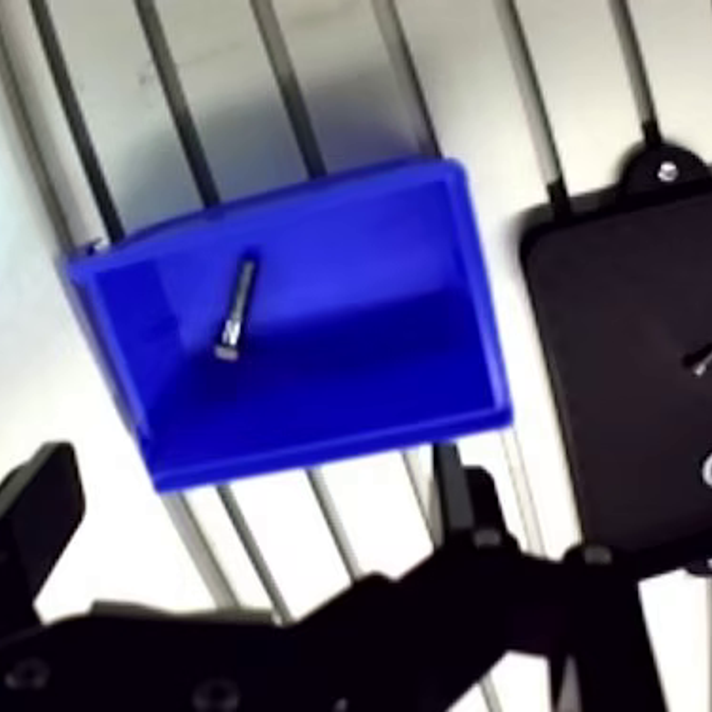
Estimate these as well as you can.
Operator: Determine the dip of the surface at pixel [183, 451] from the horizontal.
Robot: 84°
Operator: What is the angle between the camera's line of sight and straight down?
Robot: 21°
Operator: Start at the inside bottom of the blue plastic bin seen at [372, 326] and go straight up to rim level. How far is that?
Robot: 6.7 cm
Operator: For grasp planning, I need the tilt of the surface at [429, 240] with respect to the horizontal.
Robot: 2°
